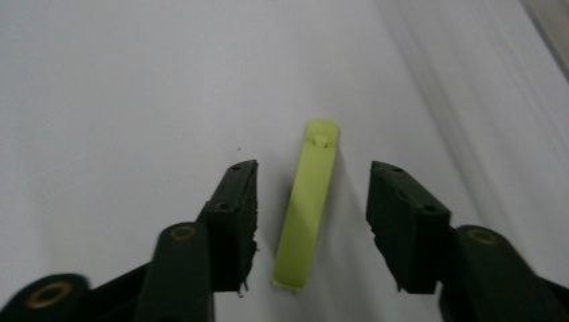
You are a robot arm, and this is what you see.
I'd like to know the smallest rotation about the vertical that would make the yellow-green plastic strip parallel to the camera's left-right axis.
roughly 76 deg
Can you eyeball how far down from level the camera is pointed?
roughly 79 deg
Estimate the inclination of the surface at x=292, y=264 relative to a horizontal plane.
roughly 3 deg
